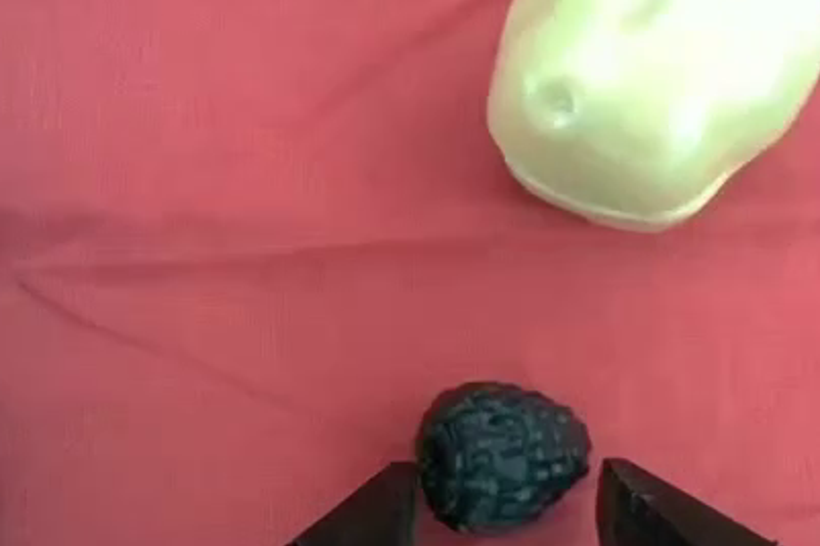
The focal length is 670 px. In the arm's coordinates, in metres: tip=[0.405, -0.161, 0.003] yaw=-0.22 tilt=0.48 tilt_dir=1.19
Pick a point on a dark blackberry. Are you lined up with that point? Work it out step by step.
Dark blackberry: pixel (502, 446)
Where the gripper would land: (490, 489)
Error right in the image ~ 0.001 m
Error up in the image ~ 0.006 m
Image right, in the arm's axes = (cos(yaw), sin(yaw)) = (cos(-0.22), sin(-0.22)) = (0.976, -0.218)
Image up, in the arm's axes = (-sin(yaw), cos(yaw)) = (0.218, 0.976)
Move = error right * image right + error up * image up = 0.001 * (0.976, -0.218) + 0.006 * (0.218, 0.976) = (0.002, 0.006) m
Target = tip + move = (0.405, -0.161) + (0.002, 0.006) = (0.407, -0.155) m
Distance to move = sqrt(0.002**2 + 0.006**2) = 0.006 m
Lined up (within 0.02 m)? 0.006 < 0.02, so yes
